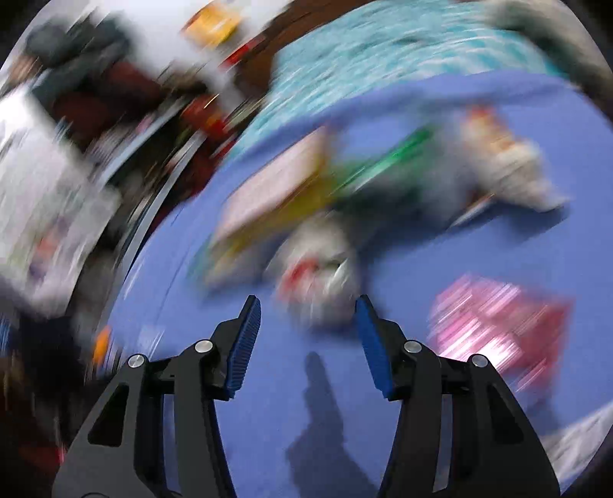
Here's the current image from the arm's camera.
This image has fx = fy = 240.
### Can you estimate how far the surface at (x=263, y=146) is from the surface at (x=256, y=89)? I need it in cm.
My estimate is 174.4 cm.

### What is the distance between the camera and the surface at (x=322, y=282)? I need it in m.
About 0.123 m.

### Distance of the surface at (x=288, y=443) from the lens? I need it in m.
Close to 0.113 m.

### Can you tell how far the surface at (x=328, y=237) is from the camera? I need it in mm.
It's roughly 134 mm from the lens.

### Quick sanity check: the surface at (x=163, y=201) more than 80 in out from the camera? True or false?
False

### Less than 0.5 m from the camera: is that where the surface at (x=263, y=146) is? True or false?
True

